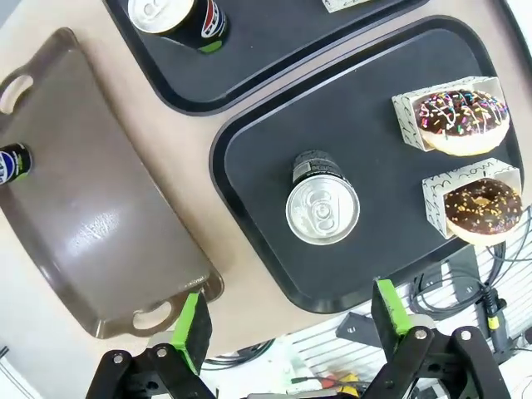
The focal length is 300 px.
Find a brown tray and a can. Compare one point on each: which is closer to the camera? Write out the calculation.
Brown tray: at (89, 215), depth ≈ 35.9 cm
Can: at (322, 204), depth ≈ 20.5 cm
Depths: 20.5 < 35.9
Closer to the camera: can
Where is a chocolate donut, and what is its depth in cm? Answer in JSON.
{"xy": [485, 207], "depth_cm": 24.0}
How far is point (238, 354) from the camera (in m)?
0.564
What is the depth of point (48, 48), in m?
0.270
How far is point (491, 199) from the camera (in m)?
0.245
